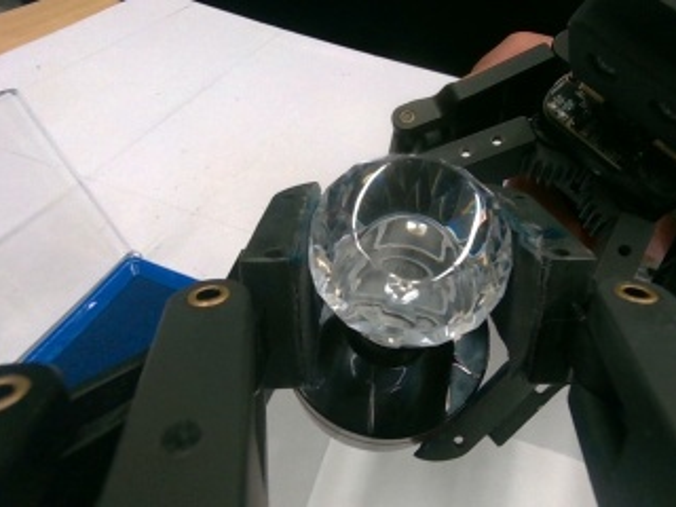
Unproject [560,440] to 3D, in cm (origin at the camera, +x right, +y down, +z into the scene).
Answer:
(10.3, 8.7, 20.3)

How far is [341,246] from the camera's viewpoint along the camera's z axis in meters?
0.081

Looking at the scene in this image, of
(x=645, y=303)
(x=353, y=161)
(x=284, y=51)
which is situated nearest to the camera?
(x=645, y=303)

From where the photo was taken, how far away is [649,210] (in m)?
0.123

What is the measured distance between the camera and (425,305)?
0.078 metres

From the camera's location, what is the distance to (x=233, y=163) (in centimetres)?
31.7

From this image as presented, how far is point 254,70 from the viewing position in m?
0.412

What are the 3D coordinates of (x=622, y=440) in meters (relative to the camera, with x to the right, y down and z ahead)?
(0.040, 0.026, 0.061)

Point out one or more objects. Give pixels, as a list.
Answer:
- faceted clear knob [408,248]

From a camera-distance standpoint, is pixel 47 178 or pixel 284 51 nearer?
pixel 47 178

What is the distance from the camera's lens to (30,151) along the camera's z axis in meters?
0.303

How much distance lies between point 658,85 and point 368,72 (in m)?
0.362

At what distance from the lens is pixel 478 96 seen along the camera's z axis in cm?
14.4

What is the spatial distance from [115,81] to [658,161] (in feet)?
1.244

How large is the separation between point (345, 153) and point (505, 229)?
269 mm

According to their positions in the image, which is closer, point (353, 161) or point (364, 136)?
point (353, 161)

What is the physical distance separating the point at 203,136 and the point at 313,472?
243 mm

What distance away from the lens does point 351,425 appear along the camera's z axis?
104 millimetres
